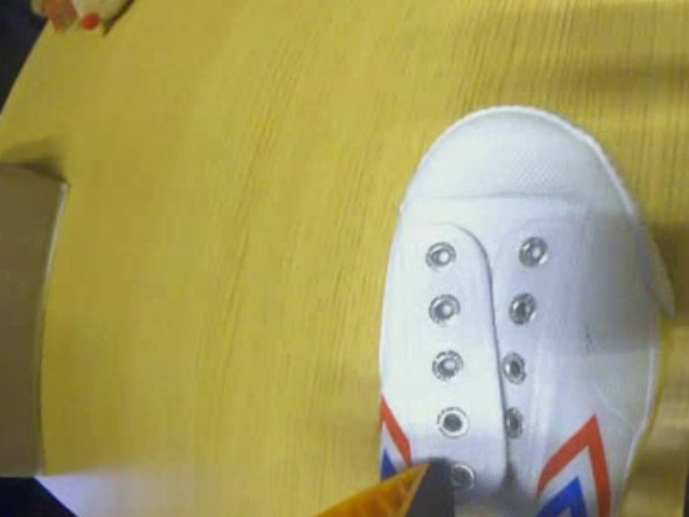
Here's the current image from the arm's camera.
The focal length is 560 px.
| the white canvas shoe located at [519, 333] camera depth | 14.5cm |
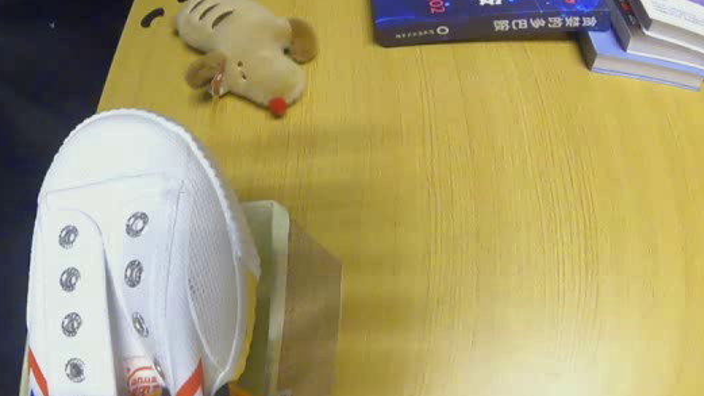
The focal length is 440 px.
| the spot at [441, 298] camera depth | 37.6cm |
